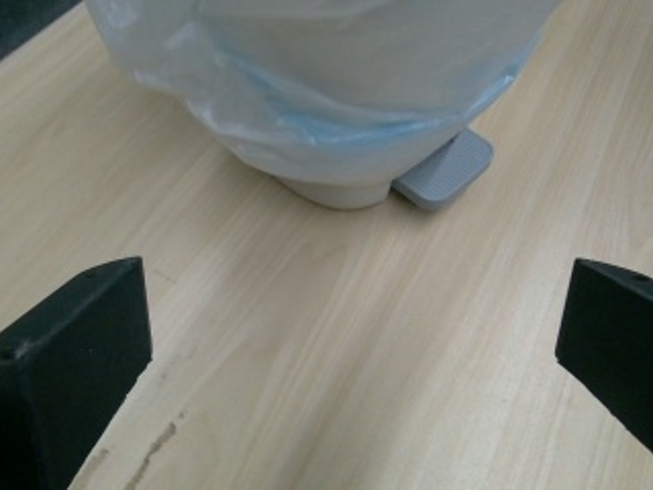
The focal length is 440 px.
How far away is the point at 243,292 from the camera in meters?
0.28

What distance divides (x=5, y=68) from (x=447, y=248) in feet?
1.36

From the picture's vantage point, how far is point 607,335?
0.09 m

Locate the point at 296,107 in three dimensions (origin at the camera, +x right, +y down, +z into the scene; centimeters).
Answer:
(-1.5, -6.7, 21.5)

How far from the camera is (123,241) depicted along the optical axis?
0.970 feet

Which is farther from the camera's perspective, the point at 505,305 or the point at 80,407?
the point at 505,305

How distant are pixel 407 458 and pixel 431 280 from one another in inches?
4.14

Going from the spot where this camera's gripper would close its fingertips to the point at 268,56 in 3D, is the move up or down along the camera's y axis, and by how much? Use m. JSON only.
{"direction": "up", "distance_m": 0.089}

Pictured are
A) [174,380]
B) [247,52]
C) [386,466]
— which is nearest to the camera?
[247,52]

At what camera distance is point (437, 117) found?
22.1cm

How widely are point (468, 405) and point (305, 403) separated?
90 millimetres

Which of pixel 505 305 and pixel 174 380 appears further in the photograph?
pixel 505 305

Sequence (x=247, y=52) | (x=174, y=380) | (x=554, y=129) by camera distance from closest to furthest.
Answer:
(x=247, y=52), (x=174, y=380), (x=554, y=129)

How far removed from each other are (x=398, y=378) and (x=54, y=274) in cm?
23.0

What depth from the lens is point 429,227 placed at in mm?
301

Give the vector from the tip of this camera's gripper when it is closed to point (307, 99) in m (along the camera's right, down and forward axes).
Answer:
(-0.016, -0.076, 0.096)

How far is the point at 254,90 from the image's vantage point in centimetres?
21.1

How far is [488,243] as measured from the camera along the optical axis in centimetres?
29.6

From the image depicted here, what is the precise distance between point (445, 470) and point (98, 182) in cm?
29.6

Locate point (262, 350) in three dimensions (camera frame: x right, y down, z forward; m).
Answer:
(-0.038, 0.062, 0.261)

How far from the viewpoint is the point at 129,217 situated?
1.002 ft

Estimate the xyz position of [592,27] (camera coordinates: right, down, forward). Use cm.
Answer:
(24.0, -19.6, 40.4)

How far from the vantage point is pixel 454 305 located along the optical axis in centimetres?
27.5

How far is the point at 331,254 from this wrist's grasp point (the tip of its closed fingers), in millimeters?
179

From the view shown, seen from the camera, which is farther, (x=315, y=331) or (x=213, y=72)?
(x=315, y=331)

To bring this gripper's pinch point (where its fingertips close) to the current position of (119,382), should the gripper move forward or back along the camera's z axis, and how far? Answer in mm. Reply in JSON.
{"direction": "back", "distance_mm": 32}

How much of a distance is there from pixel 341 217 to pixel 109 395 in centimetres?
23.7
